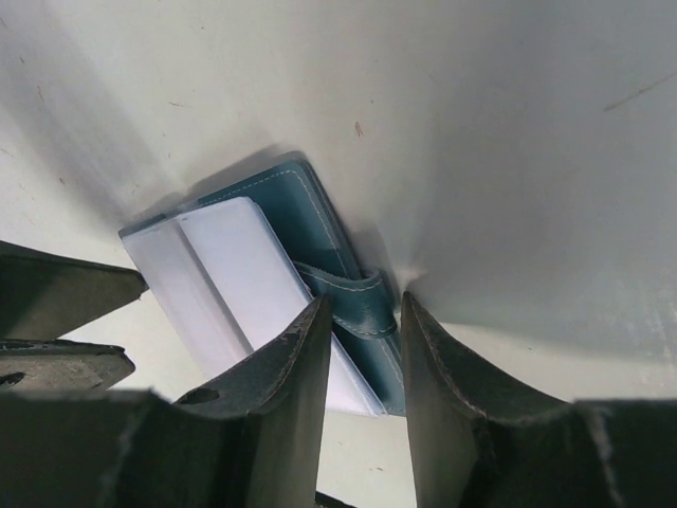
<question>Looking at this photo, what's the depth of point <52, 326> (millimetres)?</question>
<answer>~239 mm</answer>
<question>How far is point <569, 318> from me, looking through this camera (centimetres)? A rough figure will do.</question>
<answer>~12 cm</answer>
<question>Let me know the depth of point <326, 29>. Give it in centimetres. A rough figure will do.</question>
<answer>~11 cm</answer>
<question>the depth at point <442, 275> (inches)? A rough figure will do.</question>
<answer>~5 in</answer>
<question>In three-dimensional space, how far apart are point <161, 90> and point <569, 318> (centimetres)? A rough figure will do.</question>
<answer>~15 cm</answer>
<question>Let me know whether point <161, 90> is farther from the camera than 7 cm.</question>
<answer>Yes</answer>
